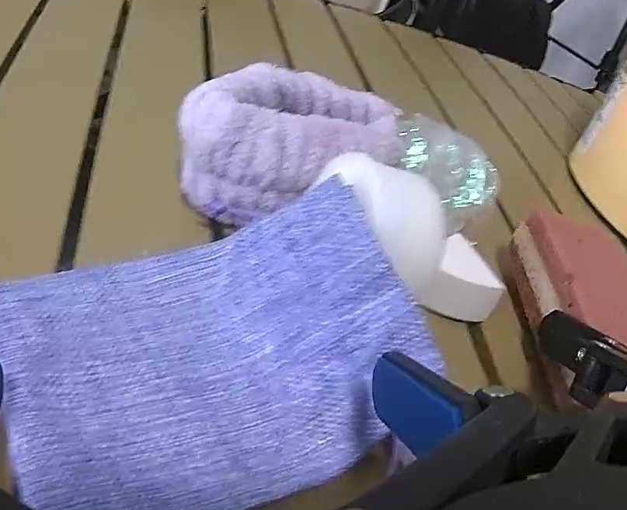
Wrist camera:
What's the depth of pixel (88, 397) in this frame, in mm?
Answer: 163 millimeters.
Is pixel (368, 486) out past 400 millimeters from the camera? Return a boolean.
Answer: False
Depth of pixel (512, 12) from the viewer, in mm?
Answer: 755 millimeters.
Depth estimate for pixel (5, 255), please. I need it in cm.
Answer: 19.5 centimeters.
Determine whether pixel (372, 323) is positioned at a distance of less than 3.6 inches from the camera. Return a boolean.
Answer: False
